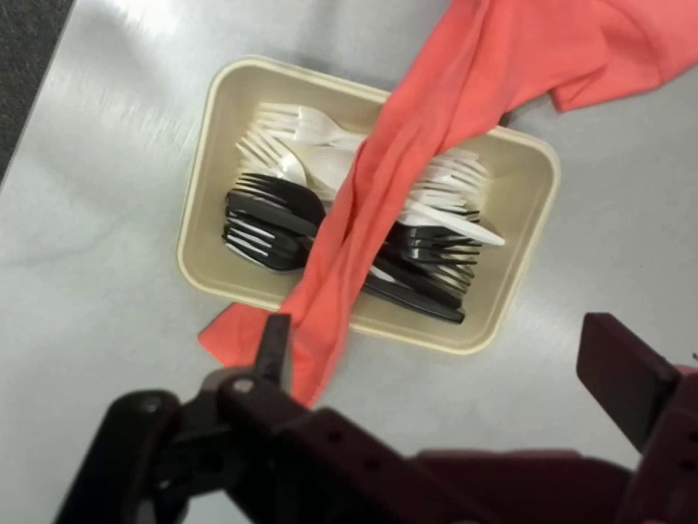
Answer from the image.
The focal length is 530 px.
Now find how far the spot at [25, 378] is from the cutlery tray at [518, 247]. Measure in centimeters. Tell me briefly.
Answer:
The distance separating the cutlery tray at [518, 247] and the spot at [25, 378] is roughly 38.8 centimeters.
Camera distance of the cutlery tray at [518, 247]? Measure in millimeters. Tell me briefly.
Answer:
The camera sees the cutlery tray at [518, 247] at a depth of 378 millimeters.
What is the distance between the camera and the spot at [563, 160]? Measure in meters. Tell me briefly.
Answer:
Along the camera's viewing axis, the spot at [563, 160] is 0.392 meters out.
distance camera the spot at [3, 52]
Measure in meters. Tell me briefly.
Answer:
Relative to the camera, the spot at [3, 52] sits at a depth of 1.005 meters.
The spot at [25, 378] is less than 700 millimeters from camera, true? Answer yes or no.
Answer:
Yes.
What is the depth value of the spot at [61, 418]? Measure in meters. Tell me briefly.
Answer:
The spot at [61, 418] sits 0.428 meters from the camera.
